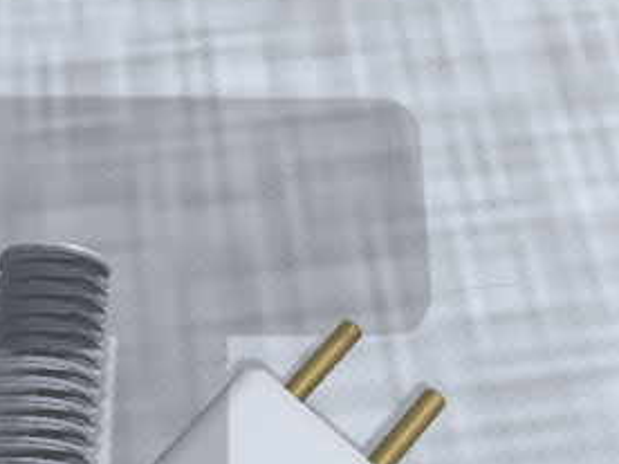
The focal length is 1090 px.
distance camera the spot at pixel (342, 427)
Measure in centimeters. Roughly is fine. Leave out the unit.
20

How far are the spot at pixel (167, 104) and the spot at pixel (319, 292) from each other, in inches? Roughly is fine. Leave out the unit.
2

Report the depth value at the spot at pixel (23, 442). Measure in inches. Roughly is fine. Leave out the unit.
7

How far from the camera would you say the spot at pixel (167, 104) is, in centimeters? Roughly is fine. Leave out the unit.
22

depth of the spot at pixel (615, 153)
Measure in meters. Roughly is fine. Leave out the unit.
0.23

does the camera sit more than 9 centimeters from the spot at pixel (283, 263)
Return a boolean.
true

